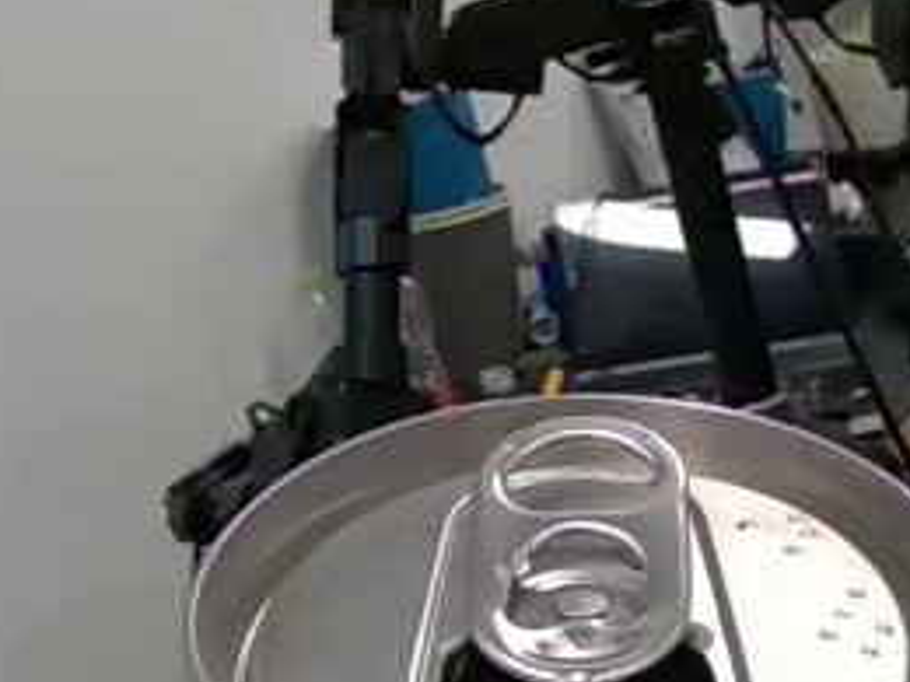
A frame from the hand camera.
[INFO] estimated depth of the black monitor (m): 1.83
